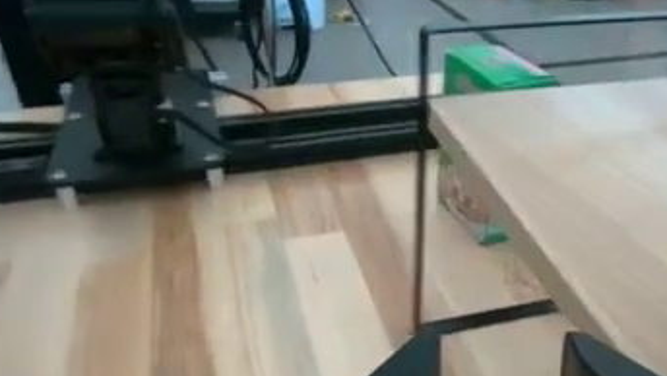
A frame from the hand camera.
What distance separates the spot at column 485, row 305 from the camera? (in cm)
38.6 cm.

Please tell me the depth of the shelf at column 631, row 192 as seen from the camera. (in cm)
21.4 cm.

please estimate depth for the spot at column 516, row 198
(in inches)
8.4 in.

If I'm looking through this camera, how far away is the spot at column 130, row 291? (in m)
0.418 m.

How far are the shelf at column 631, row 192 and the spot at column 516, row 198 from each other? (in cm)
4.3 cm.

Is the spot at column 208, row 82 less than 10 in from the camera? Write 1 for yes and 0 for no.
0

